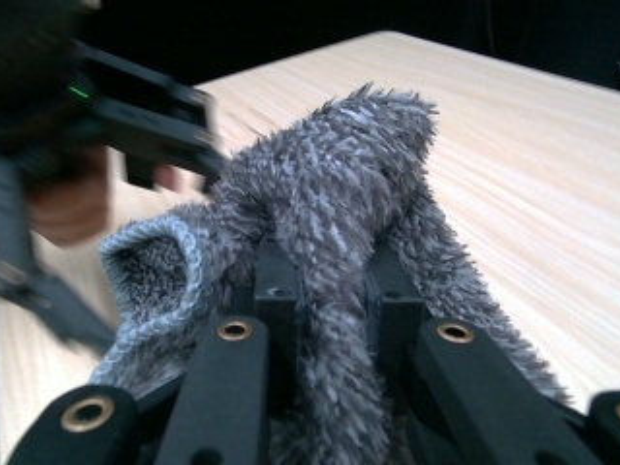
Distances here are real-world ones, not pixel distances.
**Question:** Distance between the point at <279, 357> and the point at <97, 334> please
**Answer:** 0.080 meters or so.

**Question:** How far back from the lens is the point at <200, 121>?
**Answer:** Around 0.190 meters.

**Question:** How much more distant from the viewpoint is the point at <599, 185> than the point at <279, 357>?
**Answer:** About 0.264 meters further away.

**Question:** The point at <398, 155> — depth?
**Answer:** I'd say 0.093 meters.

